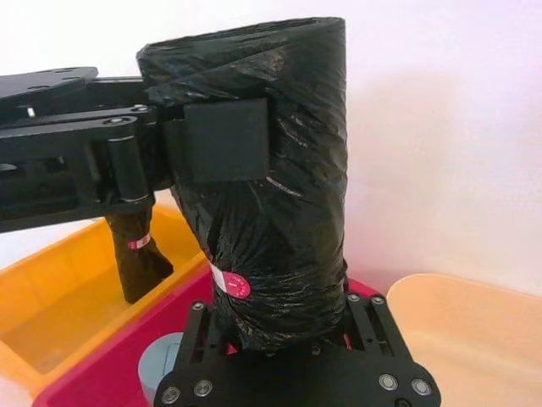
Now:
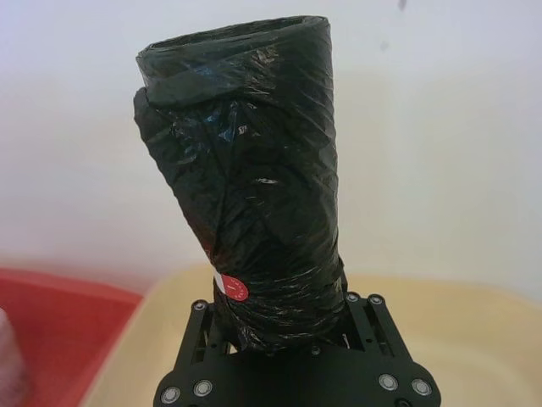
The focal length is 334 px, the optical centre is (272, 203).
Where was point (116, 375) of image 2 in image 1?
hidden
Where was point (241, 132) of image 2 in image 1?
moved
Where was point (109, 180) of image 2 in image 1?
[359, 186]
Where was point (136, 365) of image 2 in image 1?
hidden
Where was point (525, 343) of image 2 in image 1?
out of view
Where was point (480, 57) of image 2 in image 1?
out of view
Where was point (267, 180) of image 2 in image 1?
moved
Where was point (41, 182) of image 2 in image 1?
hidden
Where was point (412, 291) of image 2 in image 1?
out of view
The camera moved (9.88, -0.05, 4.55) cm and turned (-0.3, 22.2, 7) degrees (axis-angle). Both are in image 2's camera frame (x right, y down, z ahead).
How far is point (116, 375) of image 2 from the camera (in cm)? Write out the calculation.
In image 1: hidden, so can't triangulate
Depth by eye ≈ 23.4 cm
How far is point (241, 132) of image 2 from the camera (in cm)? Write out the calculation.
In image 1: it moved, so can't triangulate
Depth by eye ≈ 8.0 cm
